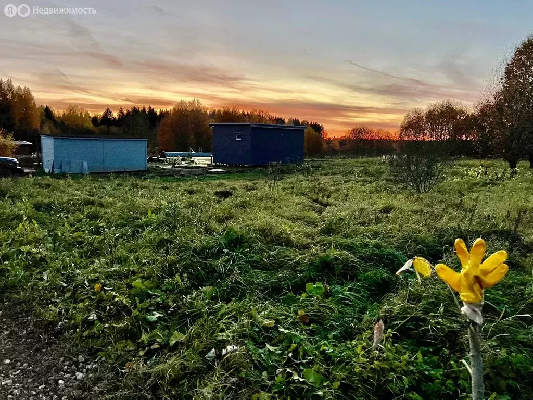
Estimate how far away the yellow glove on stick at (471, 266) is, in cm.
108.8
